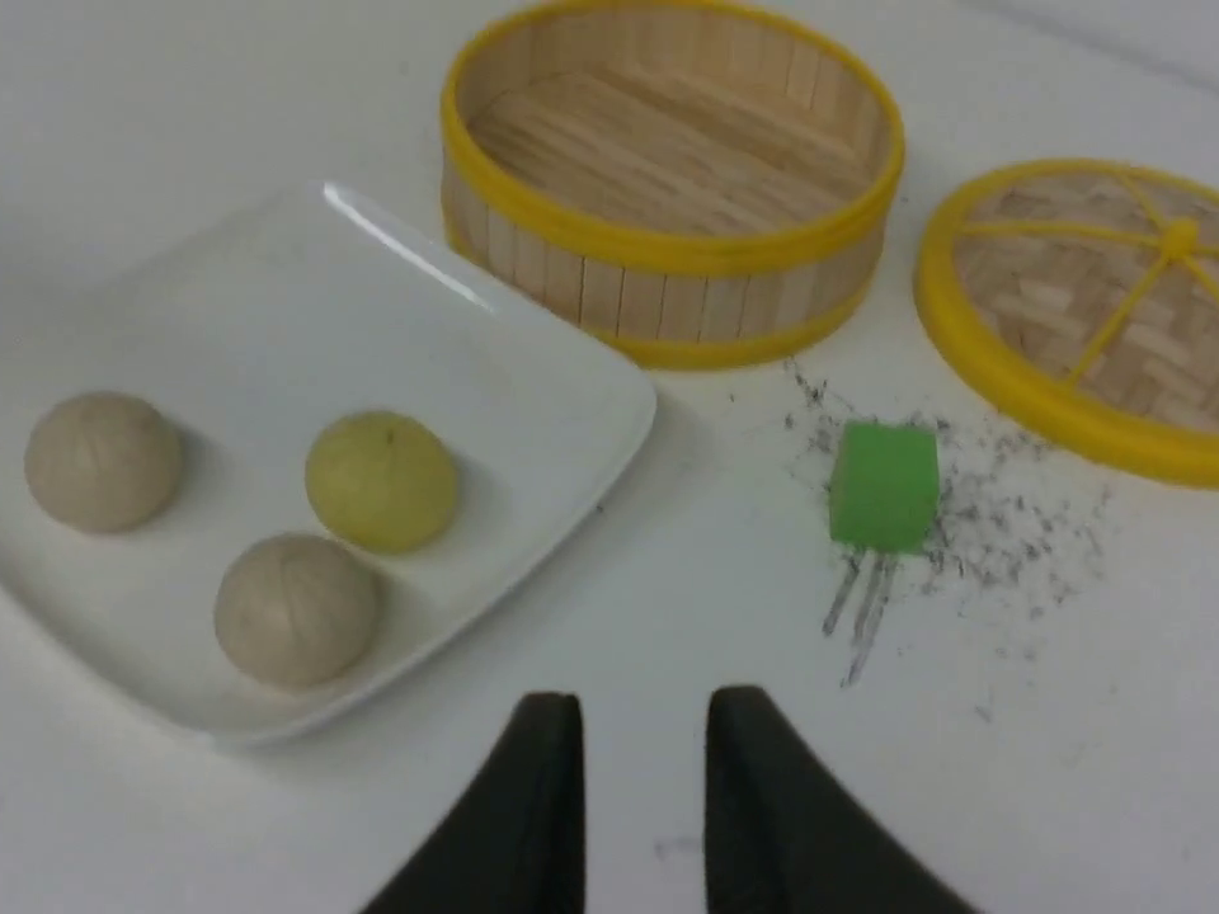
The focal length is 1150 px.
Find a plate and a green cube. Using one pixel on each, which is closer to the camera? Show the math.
Plate: at (309, 319), depth ≈ 52.1 cm
Green cube: at (884, 474), depth ≈ 43.8 cm
Depths: 43.8 < 52.1
Closer to the camera: green cube
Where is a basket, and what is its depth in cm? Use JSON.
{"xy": [676, 135], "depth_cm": 60.2}
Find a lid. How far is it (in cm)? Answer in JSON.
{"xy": [1149, 321], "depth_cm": 51.8}
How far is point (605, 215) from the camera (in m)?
0.549
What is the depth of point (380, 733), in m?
0.388
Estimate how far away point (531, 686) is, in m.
0.404
